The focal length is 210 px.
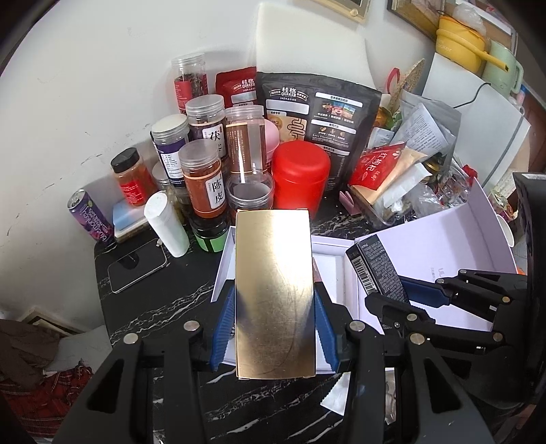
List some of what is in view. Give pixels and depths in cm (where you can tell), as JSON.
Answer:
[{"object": "gold box", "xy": [274, 290], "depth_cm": 10.9}, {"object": "purple can", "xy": [89, 217]}, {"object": "phone", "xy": [136, 268], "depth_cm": 35.4}, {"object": "black box", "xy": [373, 270], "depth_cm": 14.0}, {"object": "black Quaker pouch", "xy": [320, 113], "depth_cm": 33.4}, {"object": "red canister", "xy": [300, 174], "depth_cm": 31.6}]

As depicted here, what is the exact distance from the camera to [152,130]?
24.2 cm

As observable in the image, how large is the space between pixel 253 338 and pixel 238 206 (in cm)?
26.2

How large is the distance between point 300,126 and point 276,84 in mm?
97

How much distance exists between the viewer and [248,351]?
99 millimetres

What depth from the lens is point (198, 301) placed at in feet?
1.098

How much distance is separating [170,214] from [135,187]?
0.363 ft

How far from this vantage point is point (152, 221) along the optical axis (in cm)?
28.3

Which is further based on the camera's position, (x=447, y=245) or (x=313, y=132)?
(x=313, y=132)

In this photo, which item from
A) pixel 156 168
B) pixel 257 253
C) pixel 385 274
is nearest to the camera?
pixel 257 253

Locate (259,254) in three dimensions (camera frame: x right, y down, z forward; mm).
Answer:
(-7, 13, 115)

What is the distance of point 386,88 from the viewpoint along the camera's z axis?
57.3cm

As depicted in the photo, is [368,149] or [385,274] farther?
[368,149]

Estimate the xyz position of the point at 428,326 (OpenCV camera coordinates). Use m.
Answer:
(0.091, 0.055, 0.087)

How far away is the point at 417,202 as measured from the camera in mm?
317

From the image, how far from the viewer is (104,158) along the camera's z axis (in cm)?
29.5

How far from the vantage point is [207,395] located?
0.800ft

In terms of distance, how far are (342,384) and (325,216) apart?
339mm
